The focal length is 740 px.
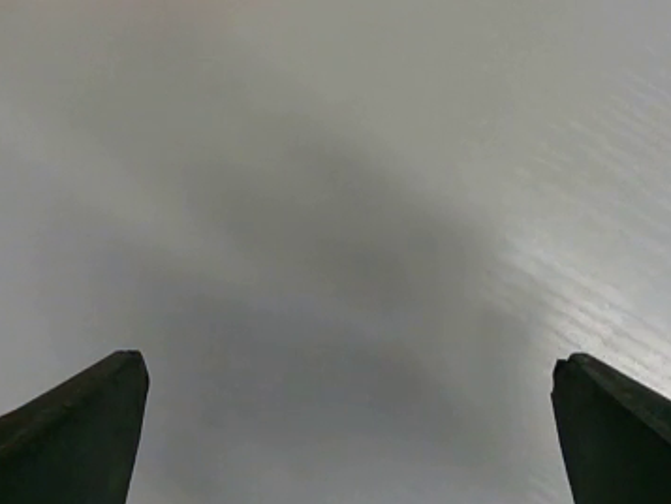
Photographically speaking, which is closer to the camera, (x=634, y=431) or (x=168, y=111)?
(x=634, y=431)

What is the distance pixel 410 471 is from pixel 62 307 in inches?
5.31

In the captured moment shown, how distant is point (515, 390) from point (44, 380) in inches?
6.51

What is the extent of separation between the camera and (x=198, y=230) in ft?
0.853

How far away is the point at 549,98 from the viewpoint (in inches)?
9.59

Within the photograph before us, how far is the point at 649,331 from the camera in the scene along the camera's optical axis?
235mm

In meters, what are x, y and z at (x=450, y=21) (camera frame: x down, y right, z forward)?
(-0.078, 0.039, 0.250)

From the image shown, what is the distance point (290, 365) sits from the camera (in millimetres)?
253

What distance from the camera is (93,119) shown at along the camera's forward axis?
0.878 feet

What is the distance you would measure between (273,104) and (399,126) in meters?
0.045

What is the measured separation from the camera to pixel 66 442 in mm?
110

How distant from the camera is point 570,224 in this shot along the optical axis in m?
0.240

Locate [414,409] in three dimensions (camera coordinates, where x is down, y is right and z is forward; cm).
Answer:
(5.2, 2.6, 24.5)

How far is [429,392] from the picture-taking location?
0.804ft

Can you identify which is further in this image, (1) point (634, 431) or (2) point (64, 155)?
(2) point (64, 155)

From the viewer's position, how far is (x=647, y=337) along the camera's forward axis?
236 mm

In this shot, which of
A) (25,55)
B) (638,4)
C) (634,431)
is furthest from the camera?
(25,55)

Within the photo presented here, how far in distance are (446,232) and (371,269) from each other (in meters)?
0.028

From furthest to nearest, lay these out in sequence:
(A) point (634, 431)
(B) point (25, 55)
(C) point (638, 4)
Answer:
(B) point (25, 55)
(C) point (638, 4)
(A) point (634, 431)

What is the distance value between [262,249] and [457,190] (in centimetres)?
6.9

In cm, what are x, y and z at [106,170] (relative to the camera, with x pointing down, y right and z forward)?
(-2.9, -8.1, 26.6)

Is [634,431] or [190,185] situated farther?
[190,185]

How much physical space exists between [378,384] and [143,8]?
156 mm
